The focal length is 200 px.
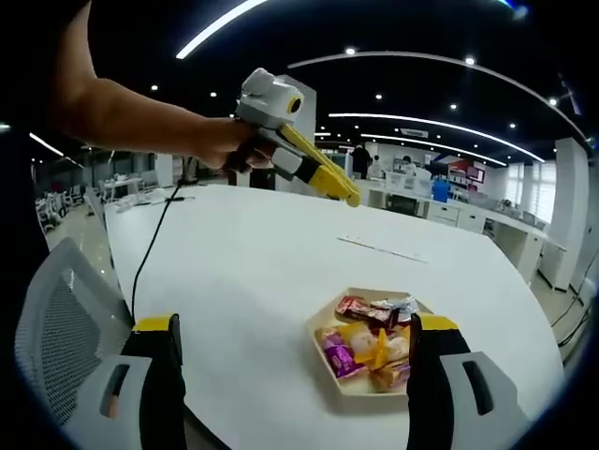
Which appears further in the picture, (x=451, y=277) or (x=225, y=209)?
(x=225, y=209)

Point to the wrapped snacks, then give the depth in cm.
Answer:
(370, 342), 20.2 cm

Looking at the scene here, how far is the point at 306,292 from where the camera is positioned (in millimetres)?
352

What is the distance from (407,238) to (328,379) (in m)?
0.619

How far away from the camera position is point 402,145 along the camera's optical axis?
209.77 inches

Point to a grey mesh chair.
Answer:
[56,328]

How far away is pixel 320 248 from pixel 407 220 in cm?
64.0

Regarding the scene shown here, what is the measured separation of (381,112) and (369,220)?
489.4cm

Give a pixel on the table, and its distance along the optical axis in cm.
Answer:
(242, 262), 44.4 cm

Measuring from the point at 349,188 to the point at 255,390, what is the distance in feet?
0.847

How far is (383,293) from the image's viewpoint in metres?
0.300

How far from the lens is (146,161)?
4.584 m

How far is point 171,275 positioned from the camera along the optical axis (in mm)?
358

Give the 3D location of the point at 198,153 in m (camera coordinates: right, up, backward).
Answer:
(-0.127, 0.100, -0.225)

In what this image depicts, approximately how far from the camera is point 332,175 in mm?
216

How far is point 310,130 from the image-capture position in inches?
132.47

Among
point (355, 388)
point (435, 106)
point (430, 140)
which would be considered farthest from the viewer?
point (430, 140)

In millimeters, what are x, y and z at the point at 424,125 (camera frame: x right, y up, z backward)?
(3789, 3055, -4301)

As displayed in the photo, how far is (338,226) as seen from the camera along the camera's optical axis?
2.463 ft

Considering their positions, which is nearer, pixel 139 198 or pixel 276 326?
pixel 276 326
